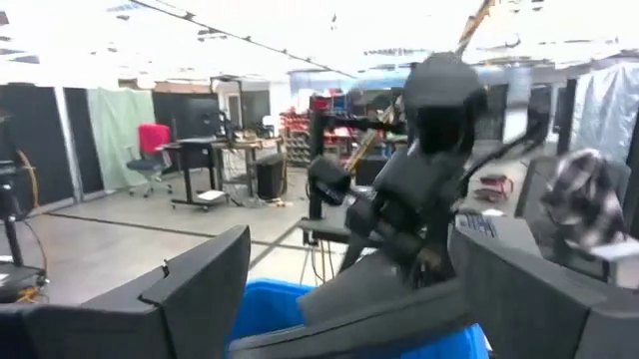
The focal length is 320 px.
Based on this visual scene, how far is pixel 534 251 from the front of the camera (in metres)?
1.032

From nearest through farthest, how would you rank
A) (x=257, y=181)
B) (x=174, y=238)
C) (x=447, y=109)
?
1. (x=447, y=109)
2. (x=174, y=238)
3. (x=257, y=181)

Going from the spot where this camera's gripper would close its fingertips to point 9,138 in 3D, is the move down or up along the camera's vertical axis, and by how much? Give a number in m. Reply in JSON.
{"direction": "up", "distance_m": 0.343}

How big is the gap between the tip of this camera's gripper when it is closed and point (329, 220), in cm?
102.4

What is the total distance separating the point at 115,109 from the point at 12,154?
278.0cm

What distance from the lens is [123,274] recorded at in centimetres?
270.7

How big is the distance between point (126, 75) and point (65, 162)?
5.347 ft

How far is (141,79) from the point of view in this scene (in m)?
5.179

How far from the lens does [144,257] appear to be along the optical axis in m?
3.001

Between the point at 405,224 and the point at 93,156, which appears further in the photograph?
the point at 93,156

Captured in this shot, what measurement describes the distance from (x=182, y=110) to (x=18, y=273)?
106.50 inches

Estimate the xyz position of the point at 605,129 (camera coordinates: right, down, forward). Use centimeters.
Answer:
(280.2, -52.9, 316.6)

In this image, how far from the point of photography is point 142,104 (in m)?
5.091

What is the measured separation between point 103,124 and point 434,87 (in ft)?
18.506

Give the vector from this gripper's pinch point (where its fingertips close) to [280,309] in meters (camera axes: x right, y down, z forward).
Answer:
(-0.093, 0.229, 0.520)

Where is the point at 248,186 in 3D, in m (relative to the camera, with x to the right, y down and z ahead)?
(-1.047, 0.063, 4.568)

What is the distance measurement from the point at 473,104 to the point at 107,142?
5.683 meters

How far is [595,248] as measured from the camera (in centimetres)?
146.0

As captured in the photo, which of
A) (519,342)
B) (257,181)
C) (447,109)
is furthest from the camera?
(257,181)

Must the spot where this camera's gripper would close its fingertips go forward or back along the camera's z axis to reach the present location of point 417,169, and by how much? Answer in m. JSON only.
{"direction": "forward", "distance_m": 0.144}

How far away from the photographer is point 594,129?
3.302m

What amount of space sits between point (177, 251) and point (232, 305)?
11.057 ft

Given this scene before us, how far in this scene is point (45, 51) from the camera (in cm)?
407.2

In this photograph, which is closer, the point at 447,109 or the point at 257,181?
the point at 447,109

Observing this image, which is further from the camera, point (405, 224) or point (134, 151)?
point (134, 151)

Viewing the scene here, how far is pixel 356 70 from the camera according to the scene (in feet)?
17.037

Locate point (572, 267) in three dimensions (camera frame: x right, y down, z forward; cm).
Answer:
(127.1, 43.4, 162.5)
